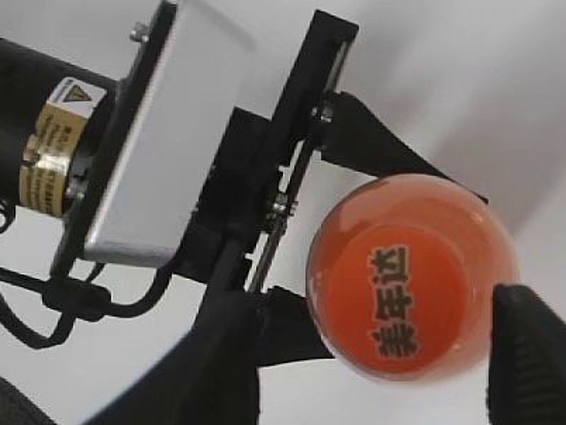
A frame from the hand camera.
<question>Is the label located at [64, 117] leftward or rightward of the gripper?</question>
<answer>left</answer>
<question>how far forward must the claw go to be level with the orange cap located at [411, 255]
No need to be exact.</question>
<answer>about 0.02 metres</answer>
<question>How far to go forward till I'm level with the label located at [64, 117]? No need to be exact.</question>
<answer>about 0.13 metres</answer>
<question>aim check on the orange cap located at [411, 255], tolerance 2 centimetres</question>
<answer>yes</answer>
